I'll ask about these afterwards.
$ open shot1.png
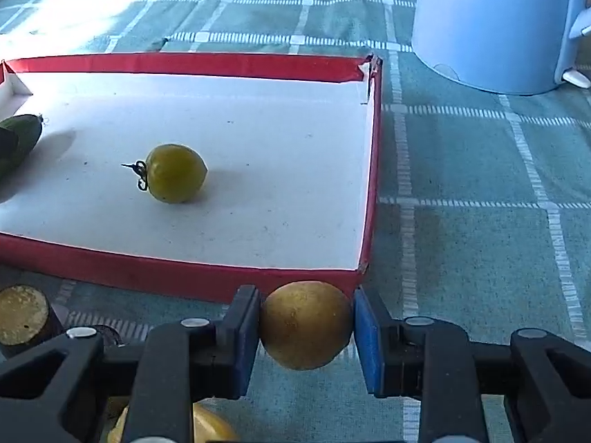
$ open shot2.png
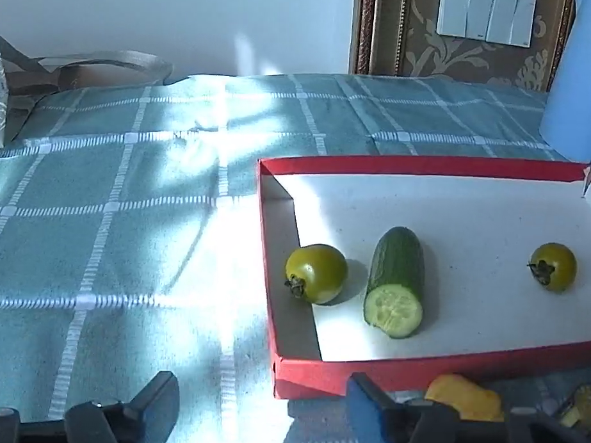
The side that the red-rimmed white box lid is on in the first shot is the left.
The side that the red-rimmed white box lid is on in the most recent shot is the right.
